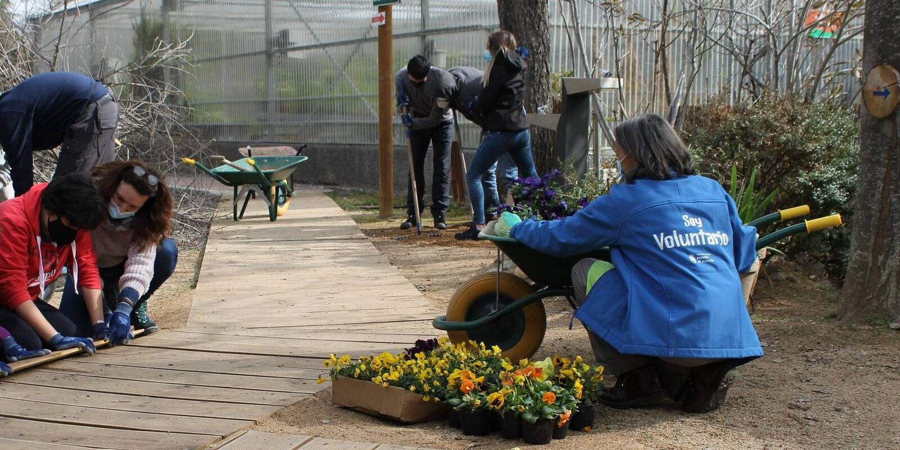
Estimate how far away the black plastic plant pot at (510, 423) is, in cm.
294.3
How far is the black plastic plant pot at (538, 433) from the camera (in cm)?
288.3
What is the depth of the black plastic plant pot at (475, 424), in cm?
299.2
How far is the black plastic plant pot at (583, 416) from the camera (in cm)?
305.1
